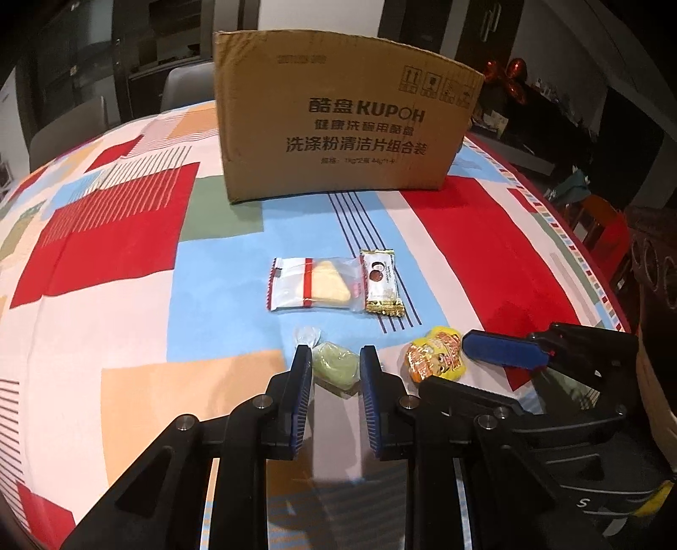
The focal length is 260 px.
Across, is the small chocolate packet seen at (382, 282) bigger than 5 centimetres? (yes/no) no
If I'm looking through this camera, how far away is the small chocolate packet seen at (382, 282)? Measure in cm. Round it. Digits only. 17
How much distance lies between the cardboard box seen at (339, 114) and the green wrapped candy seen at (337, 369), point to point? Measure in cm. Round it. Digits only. 18
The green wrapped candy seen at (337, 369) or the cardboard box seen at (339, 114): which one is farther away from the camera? cardboard box
